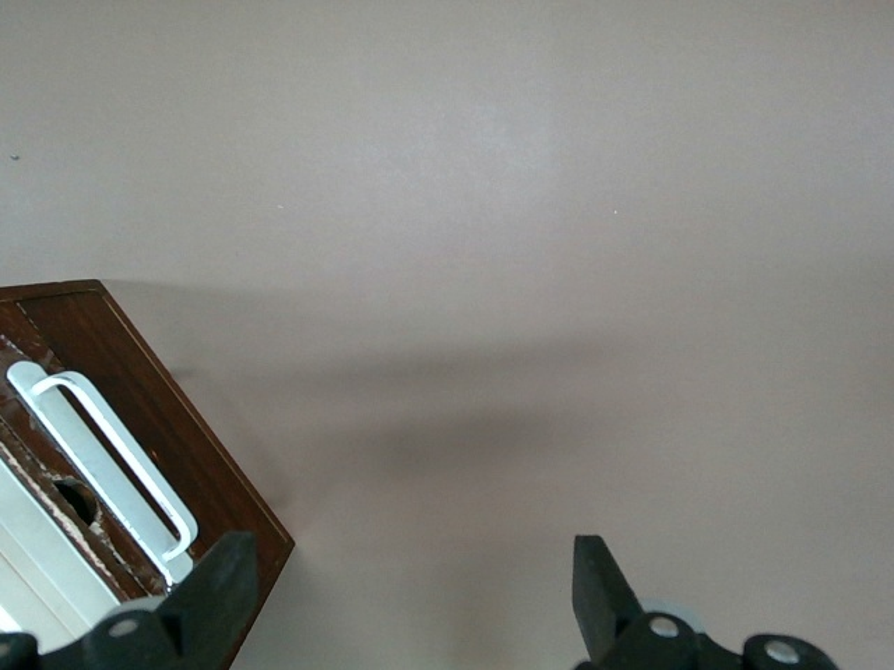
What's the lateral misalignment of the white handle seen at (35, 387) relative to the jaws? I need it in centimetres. left by 29.5 cm
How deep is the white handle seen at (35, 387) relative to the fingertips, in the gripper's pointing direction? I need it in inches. 9.4 in
